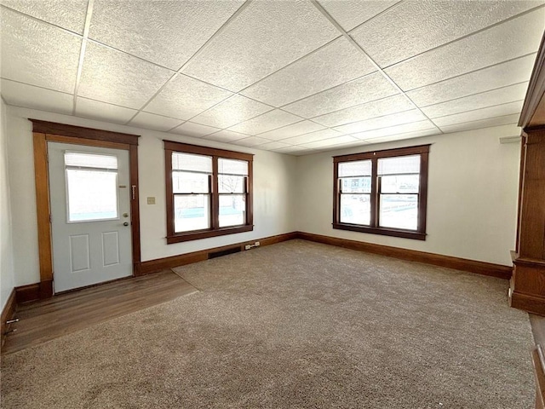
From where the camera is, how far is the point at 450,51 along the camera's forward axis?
71.4 inches

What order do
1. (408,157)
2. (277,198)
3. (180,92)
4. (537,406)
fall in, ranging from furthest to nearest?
1. (277,198)
2. (408,157)
3. (180,92)
4. (537,406)

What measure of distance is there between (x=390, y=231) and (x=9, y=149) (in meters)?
6.36

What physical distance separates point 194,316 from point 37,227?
251 centimetres

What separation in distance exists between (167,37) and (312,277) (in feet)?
11.7

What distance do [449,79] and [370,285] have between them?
274 centimetres

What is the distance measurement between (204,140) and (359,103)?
3.12 metres

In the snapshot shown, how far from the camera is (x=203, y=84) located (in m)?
2.37

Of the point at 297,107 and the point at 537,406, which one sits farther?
the point at 297,107

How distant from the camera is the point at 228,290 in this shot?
3.32 m

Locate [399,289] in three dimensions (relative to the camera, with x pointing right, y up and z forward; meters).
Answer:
(1.85, -1.23, 3.37)

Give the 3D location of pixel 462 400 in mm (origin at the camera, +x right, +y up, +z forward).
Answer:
(1306, -1341, 1592)

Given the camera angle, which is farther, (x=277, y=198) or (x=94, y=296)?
(x=277, y=198)

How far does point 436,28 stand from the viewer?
1.57 m

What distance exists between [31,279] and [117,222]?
1189mm

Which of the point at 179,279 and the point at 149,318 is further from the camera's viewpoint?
the point at 179,279

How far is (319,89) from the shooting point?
2.46 m

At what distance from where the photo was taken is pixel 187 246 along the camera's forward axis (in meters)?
4.61

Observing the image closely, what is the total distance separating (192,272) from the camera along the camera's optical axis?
13.5 ft

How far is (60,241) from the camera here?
329cm

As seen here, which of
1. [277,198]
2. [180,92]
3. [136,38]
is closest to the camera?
[136,38]

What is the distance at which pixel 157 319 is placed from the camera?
2586 millimetres

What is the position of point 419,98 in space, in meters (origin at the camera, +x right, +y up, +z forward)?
(1.71, 1.23, 2.69)
